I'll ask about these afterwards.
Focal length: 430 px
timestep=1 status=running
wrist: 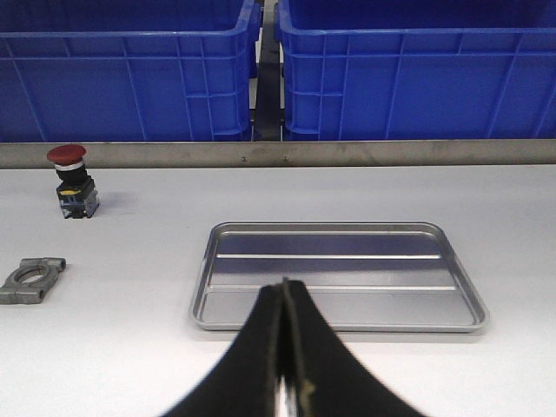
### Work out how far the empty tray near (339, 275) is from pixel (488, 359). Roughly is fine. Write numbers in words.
one hundred thirty-three millimetres

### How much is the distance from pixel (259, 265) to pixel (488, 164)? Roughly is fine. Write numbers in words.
three hundred seventy-nine millimetres

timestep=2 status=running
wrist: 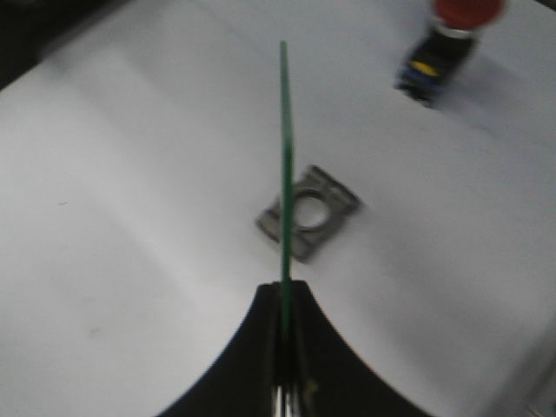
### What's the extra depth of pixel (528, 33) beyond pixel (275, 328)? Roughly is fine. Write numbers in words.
two hundred thirty millimetres

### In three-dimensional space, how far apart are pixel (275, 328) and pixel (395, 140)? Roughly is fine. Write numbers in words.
two hundred twenty-five millimetres

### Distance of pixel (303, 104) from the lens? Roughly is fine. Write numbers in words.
three hundred four millimetres

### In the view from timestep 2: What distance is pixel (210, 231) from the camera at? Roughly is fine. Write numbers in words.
two hundred sixty-nine millimetres

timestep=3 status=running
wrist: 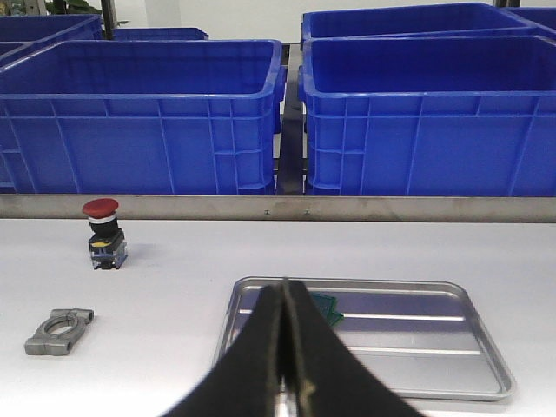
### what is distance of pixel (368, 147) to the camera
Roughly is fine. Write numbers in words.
five hundred sixty-six millimetres

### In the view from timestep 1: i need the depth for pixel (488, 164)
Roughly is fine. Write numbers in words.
five hundred ninety-five millimetres

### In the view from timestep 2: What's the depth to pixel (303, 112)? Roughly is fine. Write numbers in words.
three hundred one millimetres

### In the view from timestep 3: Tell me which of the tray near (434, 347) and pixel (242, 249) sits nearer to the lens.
the tray near (434, 347)

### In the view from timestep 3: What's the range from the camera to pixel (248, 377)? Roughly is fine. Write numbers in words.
seventy-two millimetres

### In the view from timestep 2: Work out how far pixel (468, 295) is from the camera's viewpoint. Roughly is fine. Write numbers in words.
two hundred forty-six millimetres

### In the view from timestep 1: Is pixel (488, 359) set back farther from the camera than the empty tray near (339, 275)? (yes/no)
no

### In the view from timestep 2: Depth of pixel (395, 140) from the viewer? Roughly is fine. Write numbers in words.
two hundred eighty-nine millimetres

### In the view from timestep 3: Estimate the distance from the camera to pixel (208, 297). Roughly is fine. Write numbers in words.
four hundred fifty-two millimetres

